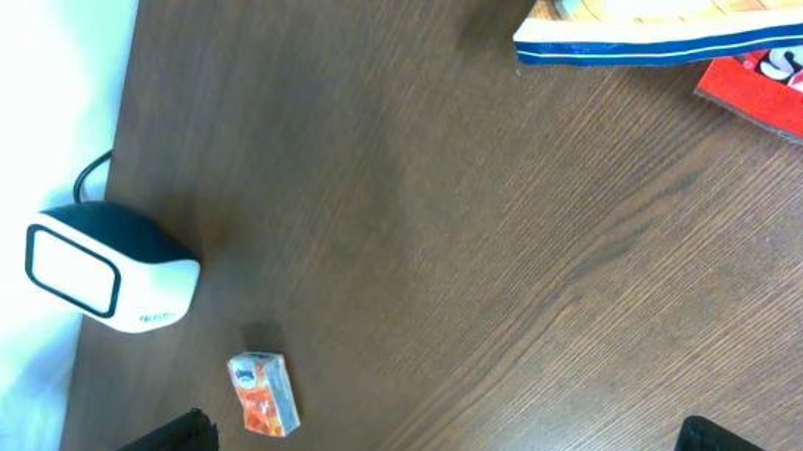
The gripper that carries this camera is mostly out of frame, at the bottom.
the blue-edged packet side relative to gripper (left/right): right
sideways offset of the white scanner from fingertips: left by 0.286m
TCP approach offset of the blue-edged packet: 0.151m
